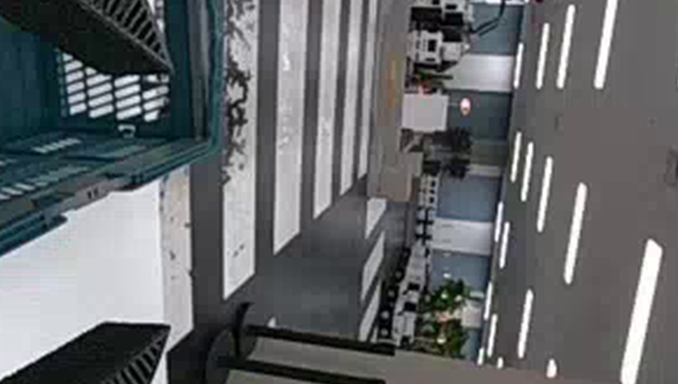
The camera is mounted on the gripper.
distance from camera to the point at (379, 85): 22.3 feet
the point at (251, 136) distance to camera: 9.2 feet
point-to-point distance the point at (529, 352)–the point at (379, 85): 16.1 feet
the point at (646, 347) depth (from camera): 12.3 feet
